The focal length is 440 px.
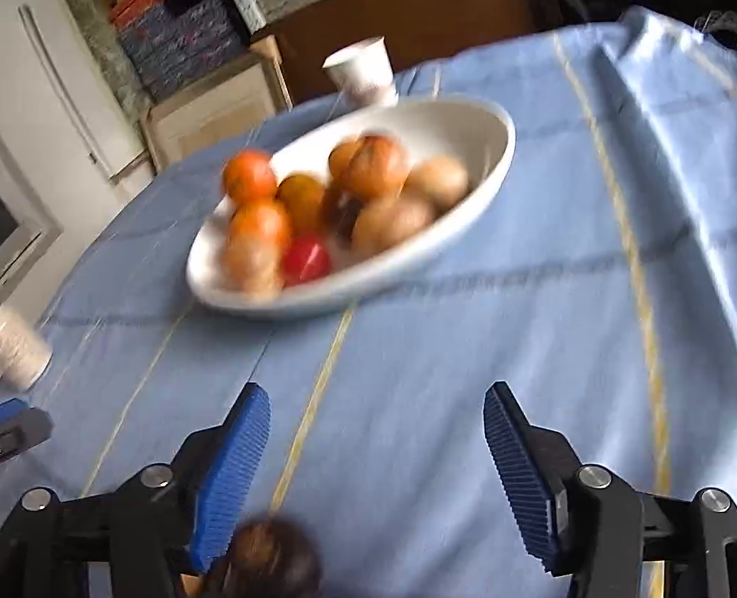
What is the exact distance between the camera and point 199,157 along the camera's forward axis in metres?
0.694

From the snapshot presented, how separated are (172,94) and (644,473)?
6.059 feet

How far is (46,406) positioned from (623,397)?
453 mm

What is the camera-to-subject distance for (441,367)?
199 millimetres

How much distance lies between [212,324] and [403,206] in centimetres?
16.3

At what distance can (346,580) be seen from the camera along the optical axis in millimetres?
142

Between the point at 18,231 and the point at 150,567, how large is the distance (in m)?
1.630

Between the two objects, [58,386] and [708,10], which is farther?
[708,10]

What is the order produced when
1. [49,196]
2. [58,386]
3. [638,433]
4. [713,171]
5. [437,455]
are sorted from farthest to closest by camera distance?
[49,196] > [58,386] > [713,171] > [437,455] > [638,433]

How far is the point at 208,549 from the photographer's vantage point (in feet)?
0.227

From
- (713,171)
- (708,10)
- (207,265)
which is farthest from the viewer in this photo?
(708,10)

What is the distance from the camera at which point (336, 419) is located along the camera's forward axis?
20.1cm

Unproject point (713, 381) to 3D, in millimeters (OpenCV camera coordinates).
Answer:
(130, 33, 127)

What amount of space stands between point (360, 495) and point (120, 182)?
168.5 cm

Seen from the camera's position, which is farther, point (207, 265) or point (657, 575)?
point (207, 265)

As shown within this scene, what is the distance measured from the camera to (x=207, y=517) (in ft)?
0.236

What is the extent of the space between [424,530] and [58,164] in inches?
64.41

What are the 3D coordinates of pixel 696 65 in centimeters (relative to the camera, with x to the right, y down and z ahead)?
(31.0, -21.8, 28.5)

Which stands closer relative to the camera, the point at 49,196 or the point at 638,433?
the point at 638,433

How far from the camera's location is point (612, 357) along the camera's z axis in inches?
6.41

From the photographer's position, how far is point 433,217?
0.240 m

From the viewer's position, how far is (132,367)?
1.012 feet

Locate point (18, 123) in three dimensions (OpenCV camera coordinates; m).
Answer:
(-1.199, -0.578, 1.051)
